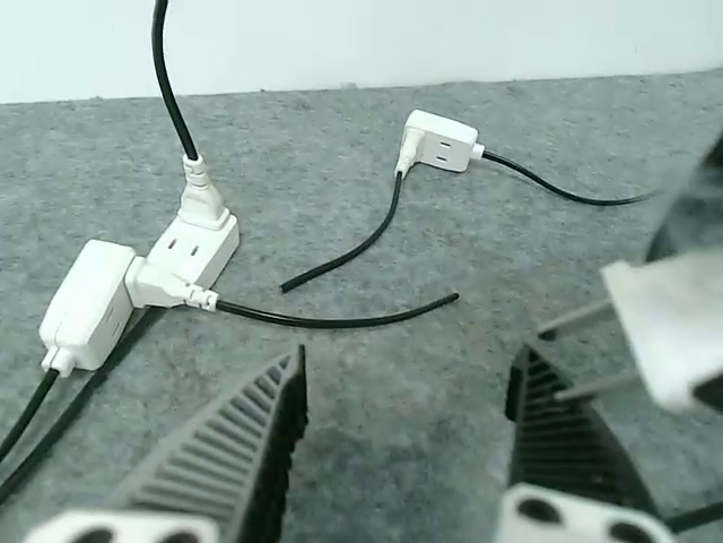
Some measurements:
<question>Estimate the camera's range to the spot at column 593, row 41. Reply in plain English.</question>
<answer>Measured from the camera, the spot at column 593, row 41 is 498mm away.</answer>
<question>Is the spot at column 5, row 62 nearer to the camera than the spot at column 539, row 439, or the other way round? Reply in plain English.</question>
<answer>Of the spot at column 539, row 439 and the spot at column 5, row 62, the shallower in depth is the spot at column 539, row 439.</answer>
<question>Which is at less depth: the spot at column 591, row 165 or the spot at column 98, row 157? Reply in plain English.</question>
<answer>Comparing the spot at column 591, row 165 and the spot at column 98, row 157, the smaller distance from the camera belongs to the spot at column 98, row 157.</answer>
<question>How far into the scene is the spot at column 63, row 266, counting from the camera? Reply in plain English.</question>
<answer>The spot at column 63, row 266 lies at roughly 259mm from the camera.</answer>
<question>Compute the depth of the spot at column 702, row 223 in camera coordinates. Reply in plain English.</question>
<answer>The spot at column 702, row 223 appears at a camera distance of 80mm.</answer>
